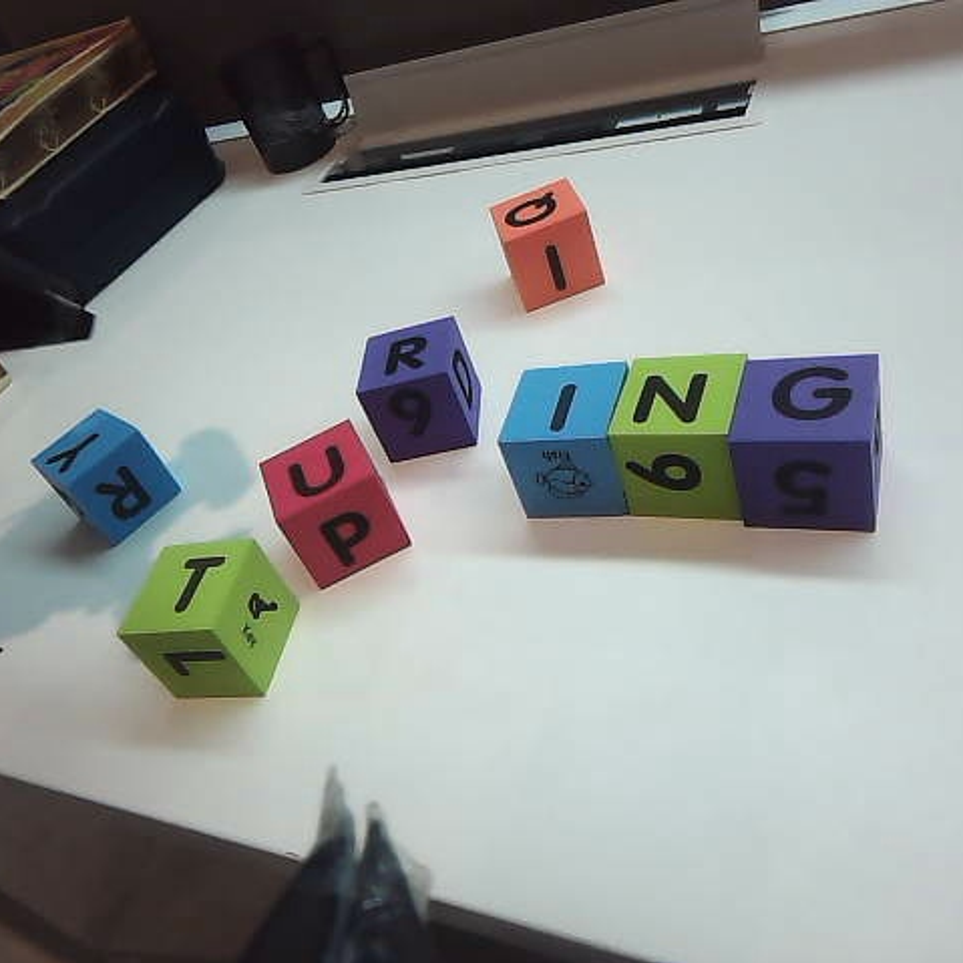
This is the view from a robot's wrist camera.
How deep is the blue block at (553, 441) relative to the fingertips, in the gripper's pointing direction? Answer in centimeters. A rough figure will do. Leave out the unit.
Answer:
28
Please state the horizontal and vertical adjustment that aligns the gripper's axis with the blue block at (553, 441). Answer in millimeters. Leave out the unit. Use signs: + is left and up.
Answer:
(-52, -111)
